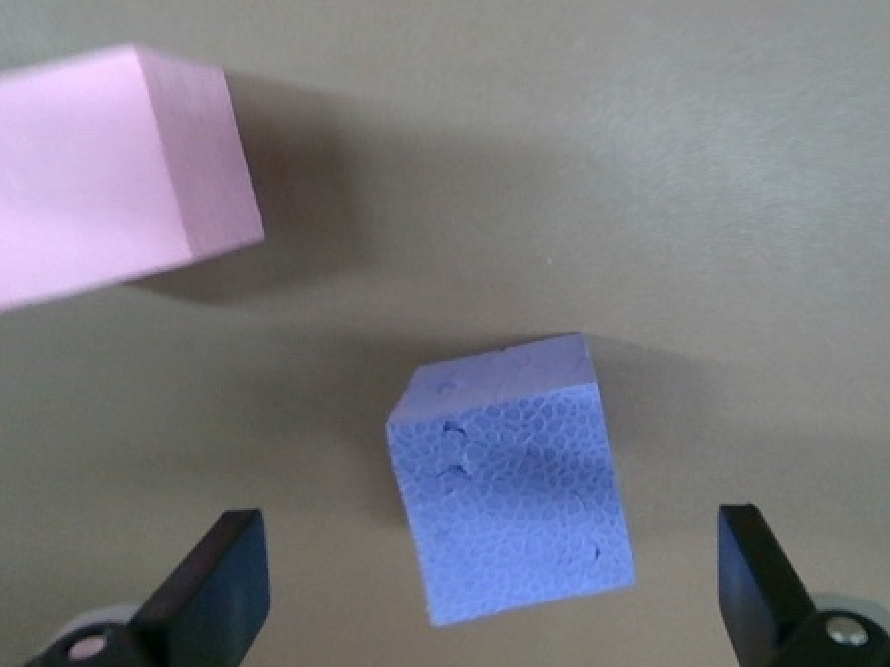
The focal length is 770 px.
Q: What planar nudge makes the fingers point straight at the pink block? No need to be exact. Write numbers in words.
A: left one hundred ten millimetres, up seventy-two millimetres
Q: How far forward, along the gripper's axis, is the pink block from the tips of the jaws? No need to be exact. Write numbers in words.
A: forty-eight millimetres
